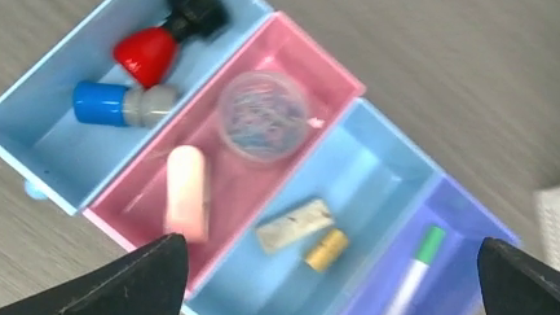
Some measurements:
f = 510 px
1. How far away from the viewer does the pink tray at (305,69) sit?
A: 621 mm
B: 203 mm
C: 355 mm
C
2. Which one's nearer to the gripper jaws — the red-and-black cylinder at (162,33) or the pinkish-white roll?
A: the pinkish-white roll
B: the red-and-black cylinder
A
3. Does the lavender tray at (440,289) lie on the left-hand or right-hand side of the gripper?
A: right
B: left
A
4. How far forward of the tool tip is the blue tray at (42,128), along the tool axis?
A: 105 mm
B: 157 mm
B
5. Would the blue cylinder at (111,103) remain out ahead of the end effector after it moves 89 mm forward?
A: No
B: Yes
B
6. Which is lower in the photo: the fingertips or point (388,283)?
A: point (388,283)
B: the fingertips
A
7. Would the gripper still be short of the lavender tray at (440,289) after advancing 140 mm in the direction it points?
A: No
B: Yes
A
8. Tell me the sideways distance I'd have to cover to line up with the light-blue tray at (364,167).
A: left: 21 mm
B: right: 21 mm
B
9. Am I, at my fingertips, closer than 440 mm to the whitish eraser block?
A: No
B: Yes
B
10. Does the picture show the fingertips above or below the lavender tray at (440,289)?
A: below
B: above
B
